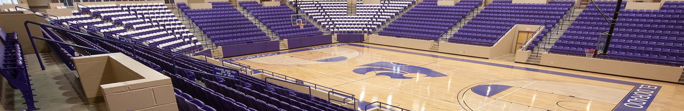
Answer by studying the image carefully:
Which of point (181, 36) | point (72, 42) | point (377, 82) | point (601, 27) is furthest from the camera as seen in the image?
point (181, 36)

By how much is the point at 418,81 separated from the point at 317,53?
773 cm

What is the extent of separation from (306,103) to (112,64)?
366cm

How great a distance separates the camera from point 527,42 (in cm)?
1628

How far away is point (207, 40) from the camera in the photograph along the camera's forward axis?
18610 mm

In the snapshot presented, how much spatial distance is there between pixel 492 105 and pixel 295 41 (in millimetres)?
13179

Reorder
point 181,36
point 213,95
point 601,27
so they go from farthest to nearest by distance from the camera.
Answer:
point 181,36, point 601,27, point 213,95

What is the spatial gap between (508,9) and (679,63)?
28.5 feet

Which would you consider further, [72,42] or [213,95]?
[72,42]

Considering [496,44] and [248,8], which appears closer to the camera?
[496,44]

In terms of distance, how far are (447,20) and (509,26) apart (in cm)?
390

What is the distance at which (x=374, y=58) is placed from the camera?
54.3ft

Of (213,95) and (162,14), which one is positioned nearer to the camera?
(213,95)

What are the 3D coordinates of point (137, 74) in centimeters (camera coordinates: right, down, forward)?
(-228, 22, 378)

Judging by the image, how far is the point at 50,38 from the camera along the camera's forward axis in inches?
304

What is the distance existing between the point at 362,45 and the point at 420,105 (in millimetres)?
11890

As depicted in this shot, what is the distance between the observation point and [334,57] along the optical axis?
55.7 ft

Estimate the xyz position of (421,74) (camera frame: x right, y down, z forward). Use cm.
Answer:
(315, 74, 1299)

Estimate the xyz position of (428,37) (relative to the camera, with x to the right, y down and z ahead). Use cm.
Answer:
(508, -108, 1912)

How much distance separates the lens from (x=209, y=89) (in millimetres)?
5905

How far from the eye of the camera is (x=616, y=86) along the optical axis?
434 inches

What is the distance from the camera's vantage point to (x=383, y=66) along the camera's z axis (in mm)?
14408

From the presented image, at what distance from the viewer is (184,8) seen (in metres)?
21.4
